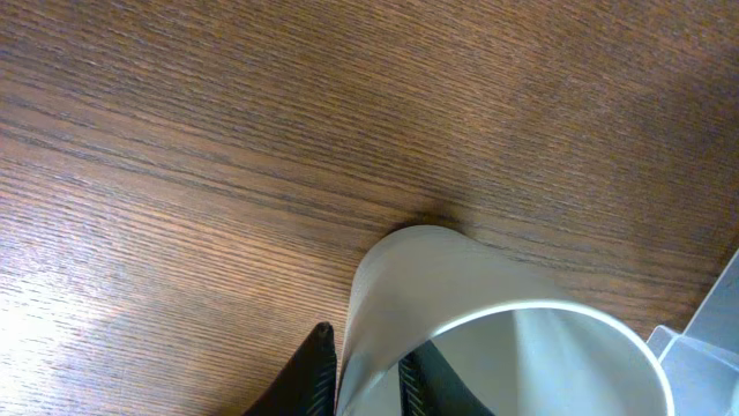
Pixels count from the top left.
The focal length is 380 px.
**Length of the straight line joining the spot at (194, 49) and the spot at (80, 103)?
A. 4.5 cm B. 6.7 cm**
A

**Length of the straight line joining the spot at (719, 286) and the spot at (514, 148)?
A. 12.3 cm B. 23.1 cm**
A

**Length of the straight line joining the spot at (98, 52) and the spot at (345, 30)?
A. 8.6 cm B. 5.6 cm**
A

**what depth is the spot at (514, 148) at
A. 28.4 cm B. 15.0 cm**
B

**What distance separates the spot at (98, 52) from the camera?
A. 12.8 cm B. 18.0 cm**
A

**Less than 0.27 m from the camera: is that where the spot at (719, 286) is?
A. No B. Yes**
B

